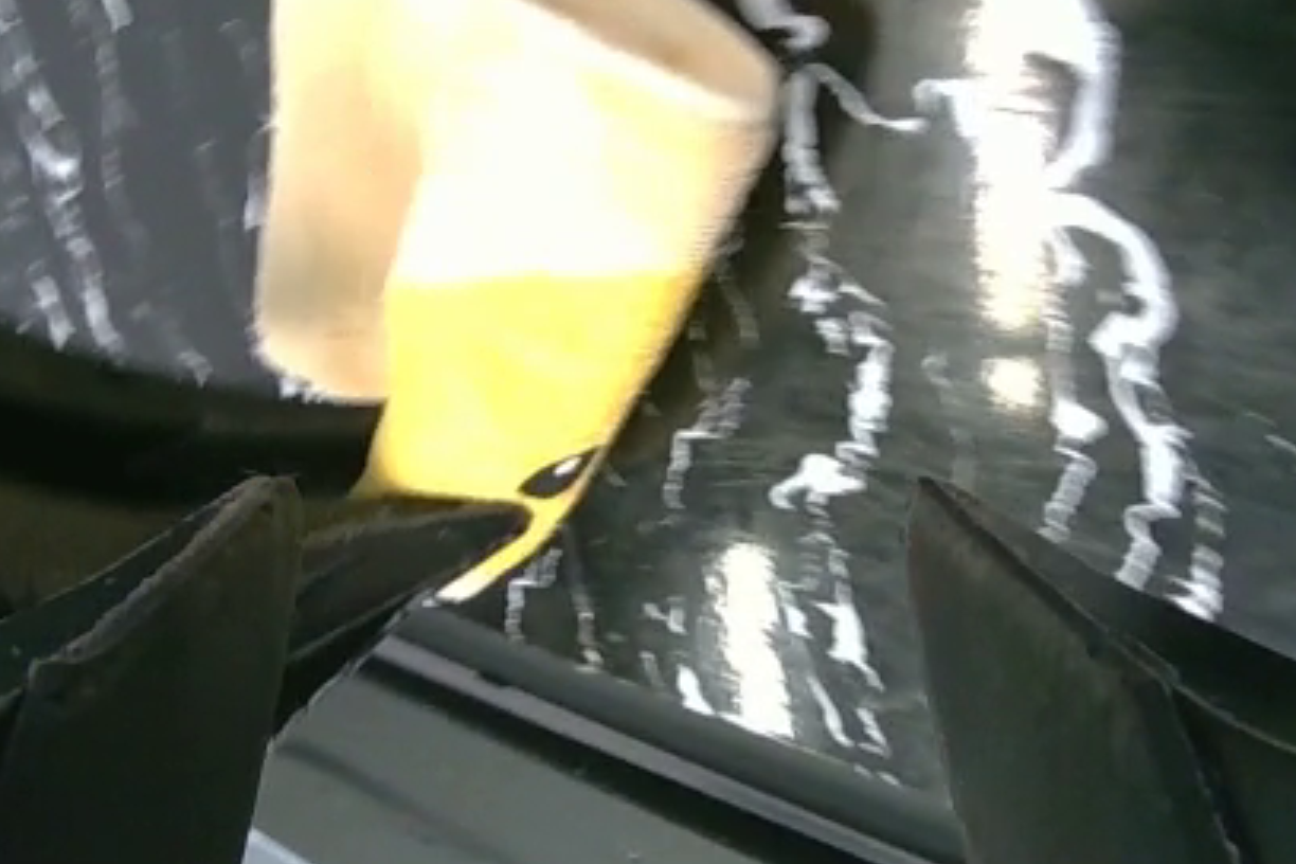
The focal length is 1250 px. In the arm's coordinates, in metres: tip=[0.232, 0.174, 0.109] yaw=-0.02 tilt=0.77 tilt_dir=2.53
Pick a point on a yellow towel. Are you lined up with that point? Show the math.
Yellow towel: at (519, 144)
Going straight down, the gripper lands at: (956, 248)
Offset right in the image ≈ -0.062 m
Offset up in the image ≈ 0.017 m
Image right, in the arm's axes = (cos(yaw), sin(yaw)) = (cos(-0.02), sin(-0.02)) = (1.000, -0.020)
Image up, in the arm's axes = (-sin(yaw), cos(yaw)) = (0.020, 1.000)
Move = offset right · image right + offset up · image up = -0.062 · (1.000, -0.020) + 0.017 · (0.020, 1.000) = (-0.062, 0.018) m
Target = tip + move = (0.232, 0.174) + (-0.062, 0.018) = (0.170, 0.192) m
Distance to move = √((-0.062)² + 0.018²) = 0.065 m
Lined up (within 0.02 m)? 0.065 ≥ 0.02, so no
